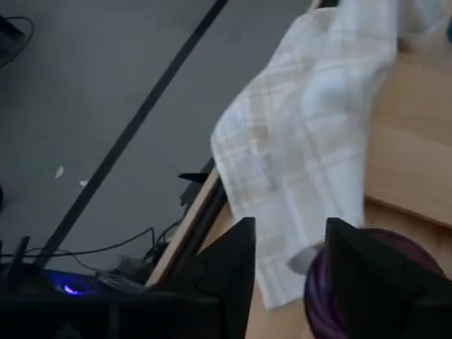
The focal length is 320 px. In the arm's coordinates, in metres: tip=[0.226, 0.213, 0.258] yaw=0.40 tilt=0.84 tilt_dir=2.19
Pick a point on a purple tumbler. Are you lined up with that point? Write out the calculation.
Purple tumbler: pixel (318, 303)
Spot straight below the gripper: (324, 282)
Error right in the picture ≈ -0.005 m
Error up in the picture ≈ -0.012 m
Picture right, in the arm's axes = (cos(yaw), sin(yaw)) = (cos(0.40), sin(0.40)) = (0.921, 0.389)
Picture up, in the arm's axes = (-sin(yaw), cos(yaw)) = (-0.389, 0.921)
Move = error right × picture right + error up × picture up = -0.005 × (0.921, 0.389) + (-0.012) × (-0.389, 0.921) = (0.000, -0.013) m
New position = tip + move = (0.226, 0.213) + (0.000, -0.013) = (0.226, 0.200) m
Distance to move = √(0.000² + (-0.013)²) = 0.013 m
Lined up (within 0.02 m)? 0.013 < 0.02, so yes
